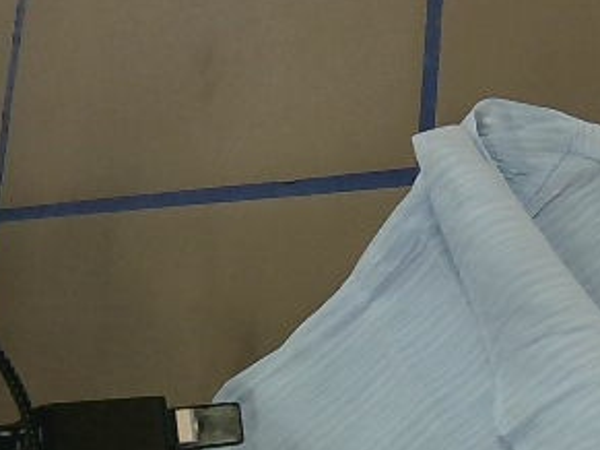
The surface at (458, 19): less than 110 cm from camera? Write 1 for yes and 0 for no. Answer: 1
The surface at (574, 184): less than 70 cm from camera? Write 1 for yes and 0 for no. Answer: 1
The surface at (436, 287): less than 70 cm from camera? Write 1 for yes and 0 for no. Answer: 1
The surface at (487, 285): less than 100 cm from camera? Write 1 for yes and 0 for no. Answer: 1
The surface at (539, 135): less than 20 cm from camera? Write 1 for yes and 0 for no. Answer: 0
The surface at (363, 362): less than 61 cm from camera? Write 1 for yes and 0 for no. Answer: 1
